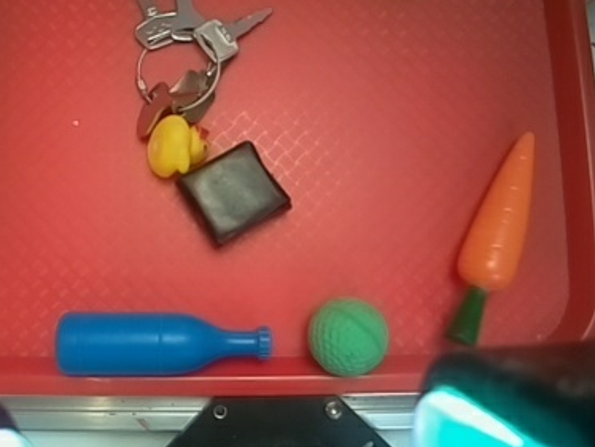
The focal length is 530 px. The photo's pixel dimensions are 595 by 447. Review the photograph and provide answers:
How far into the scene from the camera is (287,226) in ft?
0.975

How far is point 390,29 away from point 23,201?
9.29 inches

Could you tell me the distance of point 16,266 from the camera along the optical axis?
0.895 feet

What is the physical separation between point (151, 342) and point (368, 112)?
17.7 centimetres

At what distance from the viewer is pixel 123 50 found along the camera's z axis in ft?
0.975

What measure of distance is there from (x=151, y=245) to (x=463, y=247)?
17.4 cm

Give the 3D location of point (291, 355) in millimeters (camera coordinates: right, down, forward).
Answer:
(-3, 72, 287)

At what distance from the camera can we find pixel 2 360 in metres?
0.263

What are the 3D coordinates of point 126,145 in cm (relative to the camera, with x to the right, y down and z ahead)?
(-9.6, -4.5, 29.1)

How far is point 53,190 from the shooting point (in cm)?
28.1

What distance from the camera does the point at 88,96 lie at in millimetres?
291

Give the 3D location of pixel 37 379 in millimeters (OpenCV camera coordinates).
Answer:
(-133, 81, 253)

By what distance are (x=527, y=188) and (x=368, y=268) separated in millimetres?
100

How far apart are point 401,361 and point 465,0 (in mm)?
218

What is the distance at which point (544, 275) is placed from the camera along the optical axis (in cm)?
31.4

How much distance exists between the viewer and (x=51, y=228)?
279 mm

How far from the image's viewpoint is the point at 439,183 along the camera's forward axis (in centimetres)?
31.3

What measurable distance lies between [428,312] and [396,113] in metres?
0.115
